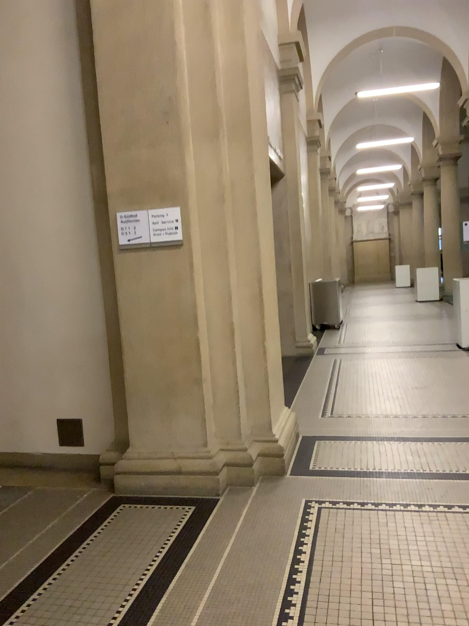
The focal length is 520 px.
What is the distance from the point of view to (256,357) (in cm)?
365

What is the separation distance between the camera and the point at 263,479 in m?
3.43

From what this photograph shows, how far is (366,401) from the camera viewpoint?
4977 millimetres

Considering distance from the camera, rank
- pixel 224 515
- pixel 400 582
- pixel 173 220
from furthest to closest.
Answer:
pixel 173 220 > pixel 224 515 > pixel 400 582

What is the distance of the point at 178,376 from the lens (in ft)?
11.1

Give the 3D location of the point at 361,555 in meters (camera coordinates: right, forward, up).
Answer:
(0.60, 2.48, -1.15)

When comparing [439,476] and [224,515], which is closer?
[224,515]

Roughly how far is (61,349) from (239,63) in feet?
7.72

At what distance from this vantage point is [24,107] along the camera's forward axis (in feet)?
12.2

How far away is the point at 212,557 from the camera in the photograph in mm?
2555

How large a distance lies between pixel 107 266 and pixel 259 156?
129 cm

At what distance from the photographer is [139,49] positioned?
320 centimetres

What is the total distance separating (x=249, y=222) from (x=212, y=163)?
449mm

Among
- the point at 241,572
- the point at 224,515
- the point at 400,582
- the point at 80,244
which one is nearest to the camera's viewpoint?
the point at 400,582

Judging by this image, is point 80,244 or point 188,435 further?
point 80,244

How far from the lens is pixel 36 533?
115 inches

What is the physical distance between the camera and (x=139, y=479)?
11.0ft

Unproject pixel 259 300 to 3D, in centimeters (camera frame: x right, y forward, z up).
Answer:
(16, 360, 7)

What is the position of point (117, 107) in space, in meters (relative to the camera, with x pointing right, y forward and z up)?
(-0.74, 3.28, 1.27)

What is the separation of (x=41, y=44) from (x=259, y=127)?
64.7 inches

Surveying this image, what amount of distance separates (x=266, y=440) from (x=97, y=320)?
1.47 m

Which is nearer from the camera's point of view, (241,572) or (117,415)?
(241,572)

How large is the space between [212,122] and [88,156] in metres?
0.96
